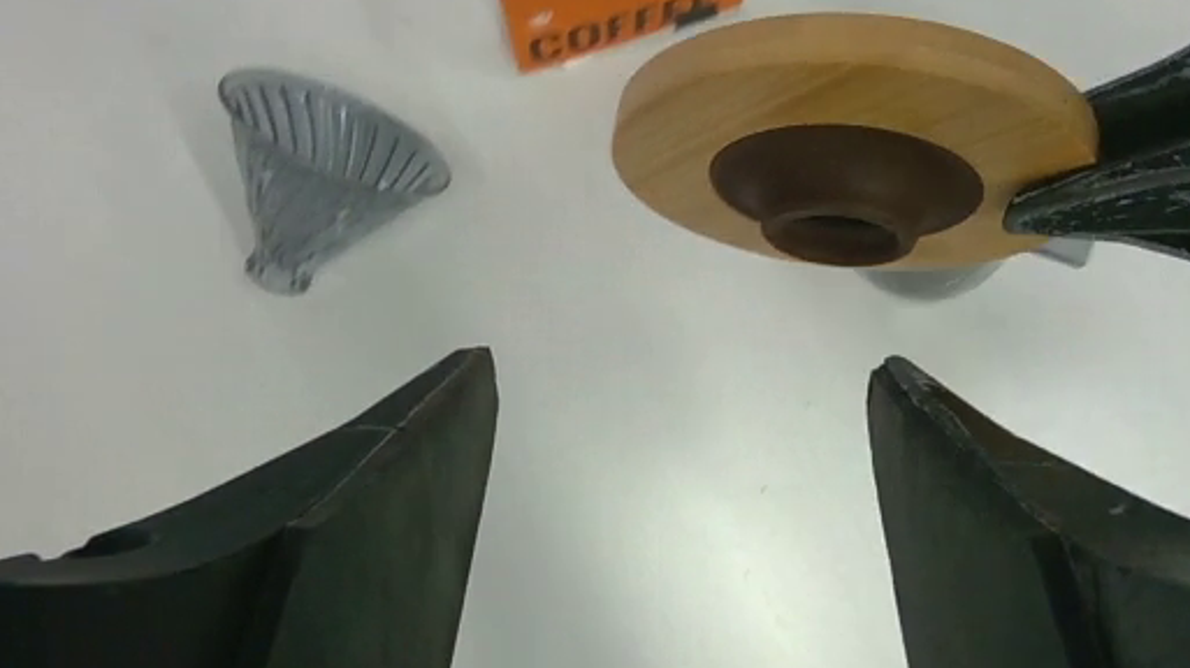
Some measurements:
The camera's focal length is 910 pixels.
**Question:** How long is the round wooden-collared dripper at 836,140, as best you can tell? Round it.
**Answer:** 11 cm

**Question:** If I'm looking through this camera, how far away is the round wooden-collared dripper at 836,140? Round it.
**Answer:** 20 cm

